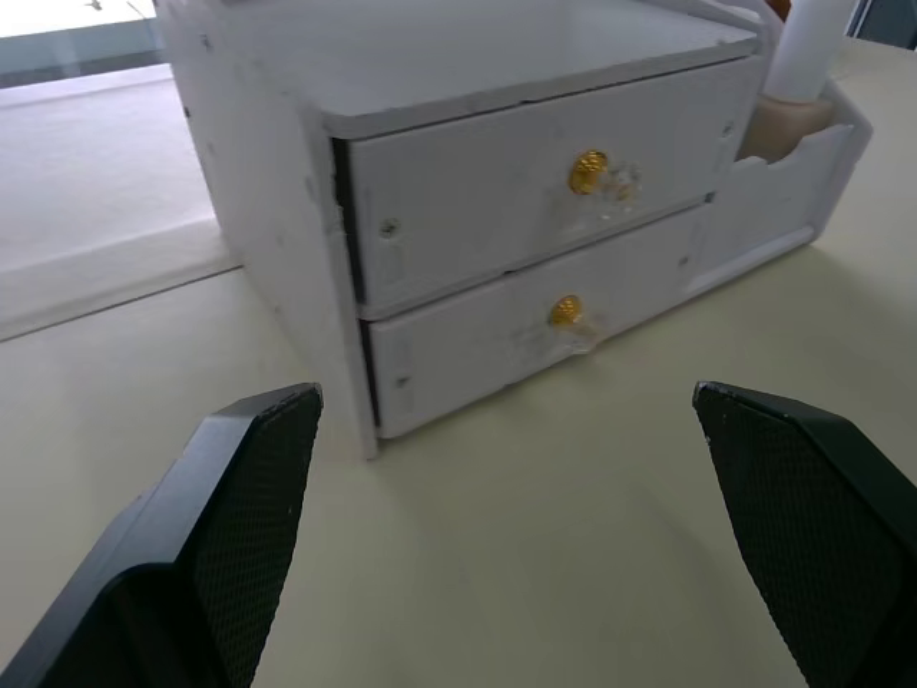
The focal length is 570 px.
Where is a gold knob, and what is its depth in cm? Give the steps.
Pixel: (591, 165)
Endpoints: (575, 193), (599, 152)
Span in the image = sqrt((599 - 575)**2 + (193 - 152)**2) = 48 px
Physical span ~ 1.4 cm
Depth = focal length * physical span / span in the image = 570 * 1.4 / 48 = 16.6 cm
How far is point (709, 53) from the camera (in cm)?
18.4
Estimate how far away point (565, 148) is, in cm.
16.9
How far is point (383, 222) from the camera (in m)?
0.15
